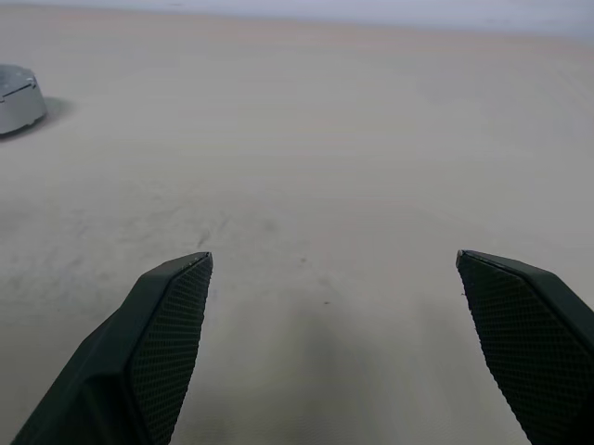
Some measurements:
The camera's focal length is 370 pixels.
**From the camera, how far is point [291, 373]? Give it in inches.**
4.9

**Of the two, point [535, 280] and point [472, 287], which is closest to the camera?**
point [535, 280]

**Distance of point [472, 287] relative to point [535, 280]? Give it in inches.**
0.8

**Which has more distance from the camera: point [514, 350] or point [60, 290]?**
point [60, 290]

